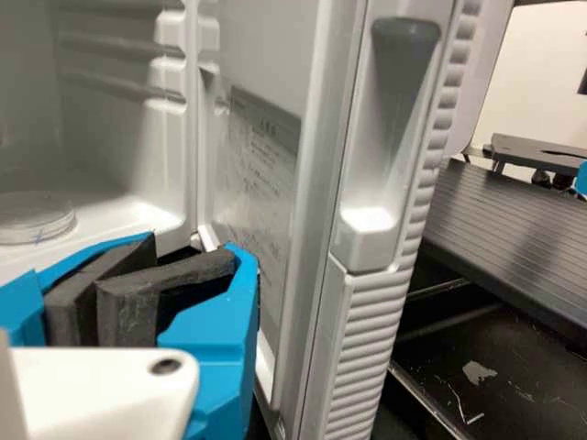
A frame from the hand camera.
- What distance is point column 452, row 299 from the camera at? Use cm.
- 49.9 cm or so.
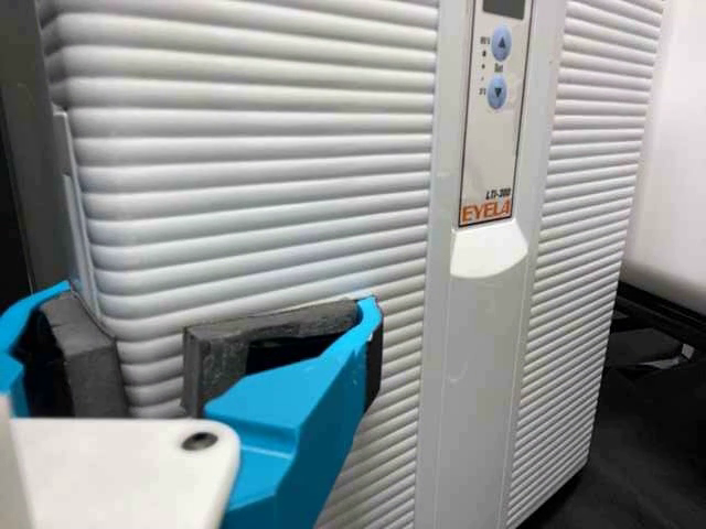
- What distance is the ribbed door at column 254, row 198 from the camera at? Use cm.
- 15.1 cm or so.
